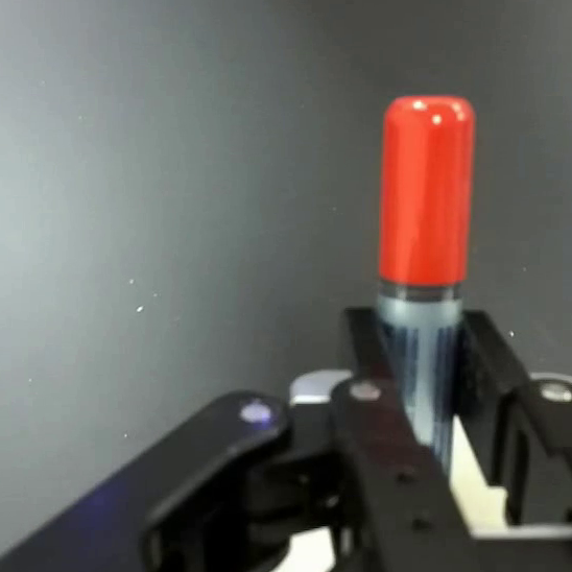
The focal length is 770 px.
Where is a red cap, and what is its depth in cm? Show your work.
Pixel: (429, 121)
Endpoints: (424, 285), (429, 97)
Size in the image = √((429 − 424)² + (285 − 97)²) = 188 px
True size ≈ 3.8 cm
Depth = focal length × true size ÷ size in the image = 770 × 3.8 ÷ 188 = 15.6 cm
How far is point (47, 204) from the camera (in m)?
0.327
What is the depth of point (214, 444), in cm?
11.2
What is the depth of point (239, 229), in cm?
33.4
